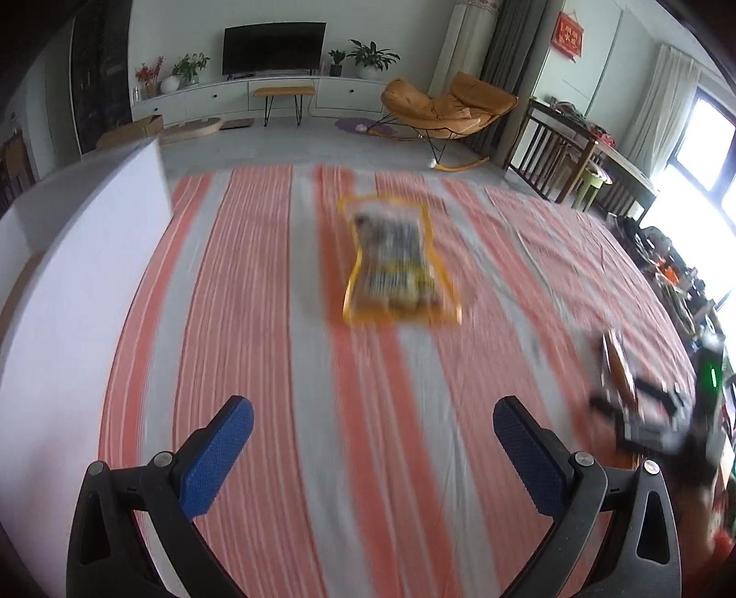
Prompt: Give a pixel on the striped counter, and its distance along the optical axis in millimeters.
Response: (257,294), 224mm

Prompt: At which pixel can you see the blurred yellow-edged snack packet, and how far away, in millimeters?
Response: (396,262), 240mm

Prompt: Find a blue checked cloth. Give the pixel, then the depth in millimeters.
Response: I don't see a blue checked cloth.

